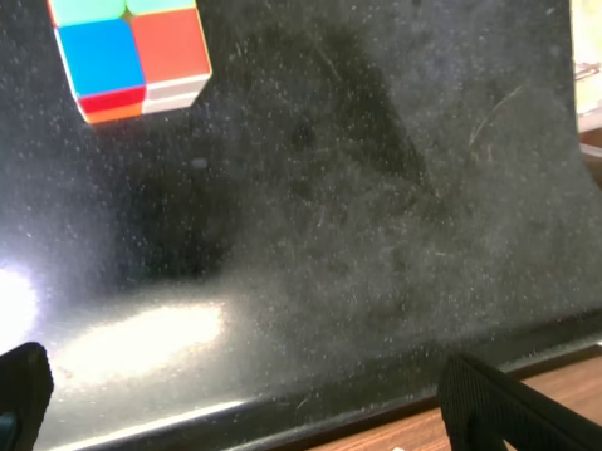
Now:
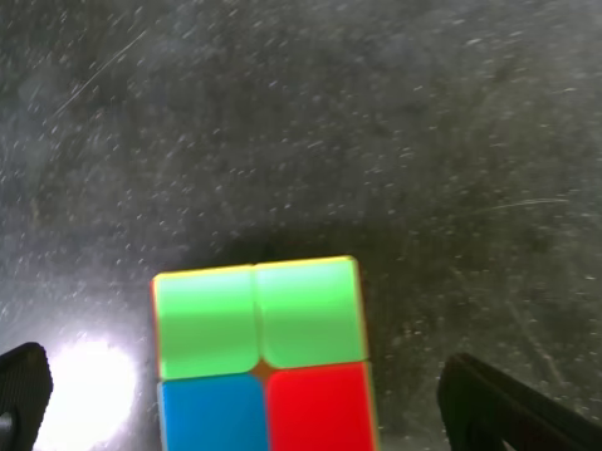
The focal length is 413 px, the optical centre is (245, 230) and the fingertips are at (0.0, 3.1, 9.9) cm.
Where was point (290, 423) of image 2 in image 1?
[152, 50]
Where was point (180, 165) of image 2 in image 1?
out of view
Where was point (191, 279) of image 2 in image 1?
out of view
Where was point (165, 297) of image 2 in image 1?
out of view
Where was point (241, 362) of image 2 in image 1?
[114, 11]
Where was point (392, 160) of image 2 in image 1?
out of view
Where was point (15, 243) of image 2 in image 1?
out of view
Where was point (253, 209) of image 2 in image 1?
out of view
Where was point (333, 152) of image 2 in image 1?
out of view
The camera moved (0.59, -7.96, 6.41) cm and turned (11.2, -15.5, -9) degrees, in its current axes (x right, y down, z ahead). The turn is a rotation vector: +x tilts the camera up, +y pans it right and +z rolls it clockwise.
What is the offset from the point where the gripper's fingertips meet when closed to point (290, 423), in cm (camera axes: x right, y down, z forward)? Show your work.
Match in image 1: (152, 50)
Lens distortion: small
Corrected for the turn = (152, 50) rotated by (-11.2, 15.5, 9) degrees = (288, 139)
Parallax in y = 139 - 423 = -284 px
Pixels from centre = 139 - 230 = -91 px
Depth = (focal length * move down - pixels from centre * move ahead) / parallax = (413 * (-7.96) - (-91) * 6.41) / (-284) = (-3287.48 - (-583.31)) / (-284) = -2704.17 / (-284) = 9.5 cm
Right of the camera = (x - centre x) * depth / focal length = (290 - 245) * 9.5 / 413 = 1.0 cm
Down from the camera = (y - centre y) * depth / focal length = (423 - 230) * 9.5 / 413 = 4.4 cm
From the fingertips = (right, down, depth) - fingertips = (1.0, 4.4, 9.5) - (0.0, 3.1, 9.9) = (1.0, 1.3, -0.4) cm
Between the fingers? maybe
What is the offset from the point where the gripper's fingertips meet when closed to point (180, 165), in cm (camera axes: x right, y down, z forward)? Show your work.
Match in image 1: out of view, so can't triangulate
Depth by eye: about 15.3 cm
Right of the camera = (x - centre x) * depth / focal length = (180 - 245) * 15.3 / 413 = -2.4 cm
Down from the camera = (y - centre y) * depth / focal length = (165 - 230) * 15.3 / 413 = -2.4 cm
From the fingertips = (right, down, depth) - fingertips = (-2.4, -2.4, 15.3) - (0.0, 3.1, 9.9) = (-2.4, -5.5, 5.4) cm
Between the fingers? no
